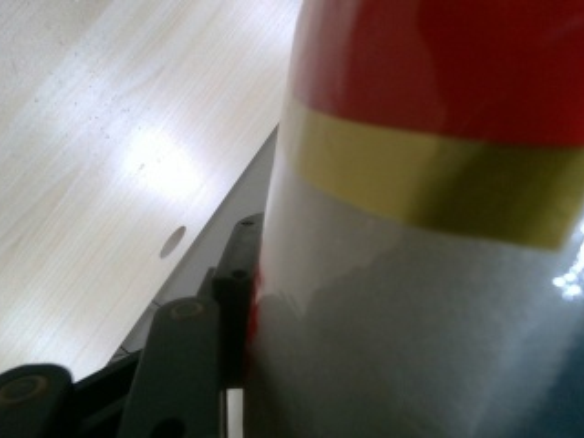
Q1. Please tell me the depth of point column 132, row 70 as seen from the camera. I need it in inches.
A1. It's roughly 10.1 inches from the lens.

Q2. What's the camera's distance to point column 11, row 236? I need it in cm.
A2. The camera is 25.2 centimetres from point column 11, row 236.

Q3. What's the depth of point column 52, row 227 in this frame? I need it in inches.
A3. It's 11.2 inches away.

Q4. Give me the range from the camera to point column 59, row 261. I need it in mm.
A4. Its depth is about 323 millimetres.

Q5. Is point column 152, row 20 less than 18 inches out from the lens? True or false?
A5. true

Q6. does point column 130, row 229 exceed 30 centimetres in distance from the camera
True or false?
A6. true

